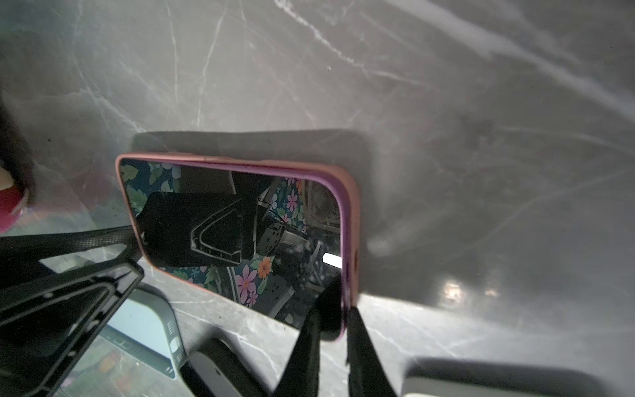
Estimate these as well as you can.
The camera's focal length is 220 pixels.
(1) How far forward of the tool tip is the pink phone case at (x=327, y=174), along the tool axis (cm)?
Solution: About 1.8 centimetres, forward only.
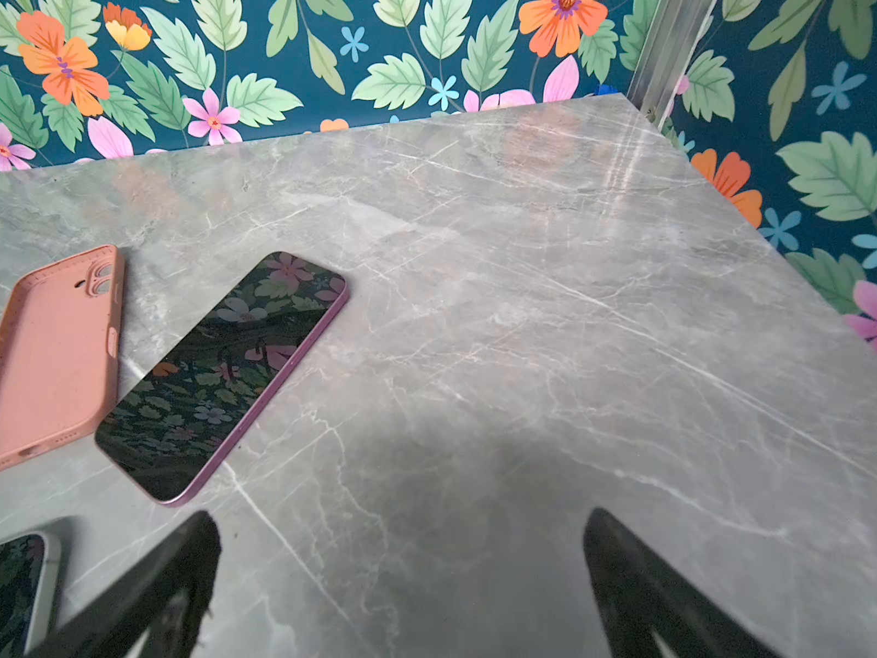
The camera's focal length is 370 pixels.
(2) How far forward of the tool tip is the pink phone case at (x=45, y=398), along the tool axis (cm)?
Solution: About 11.2 centimetres, forward only.
